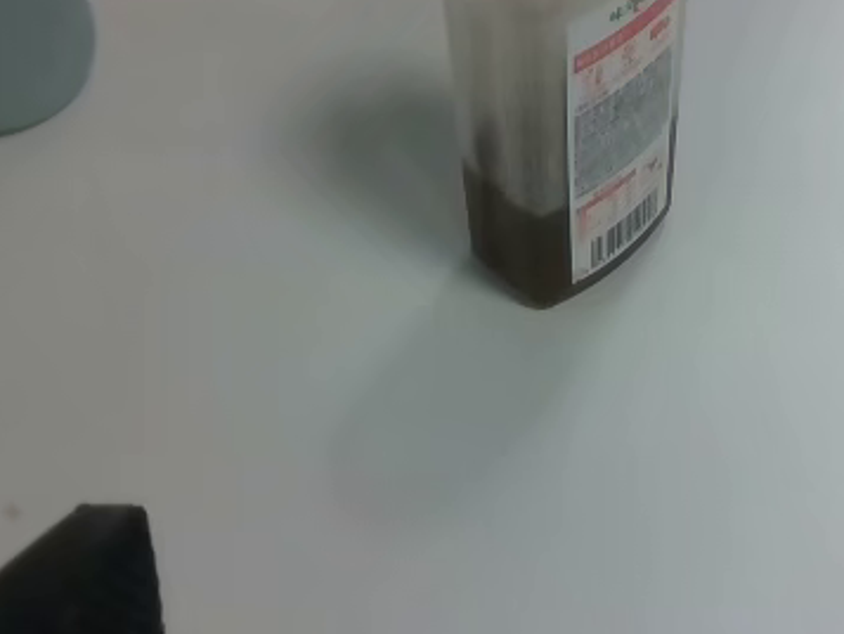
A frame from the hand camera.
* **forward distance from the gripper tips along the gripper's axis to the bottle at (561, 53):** 23.3 cm
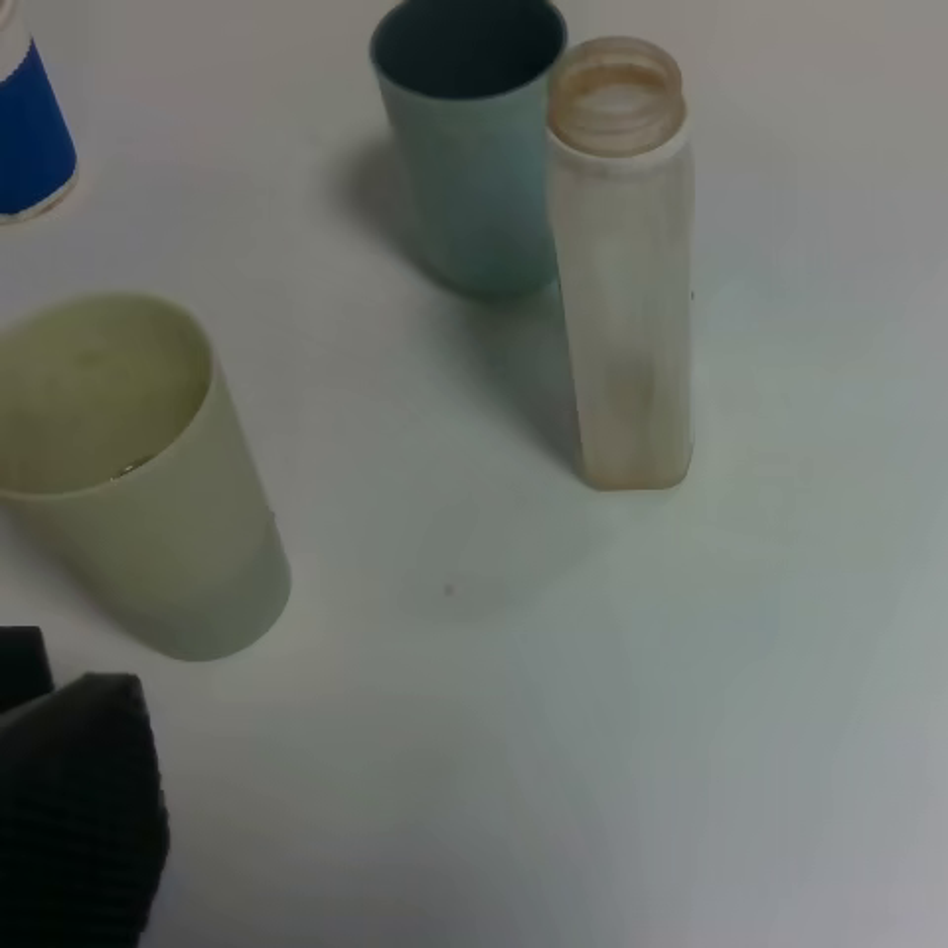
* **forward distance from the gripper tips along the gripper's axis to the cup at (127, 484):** 17.0 cm
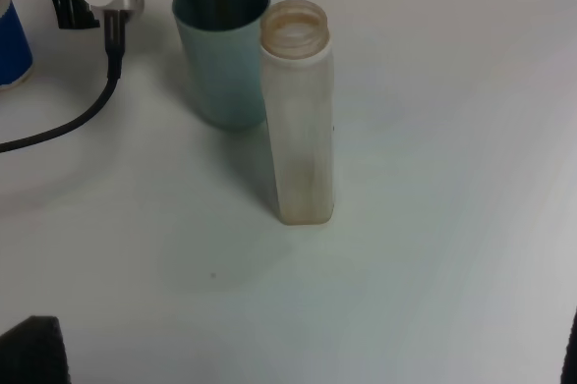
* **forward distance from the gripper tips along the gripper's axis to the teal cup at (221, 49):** 32.2 cm
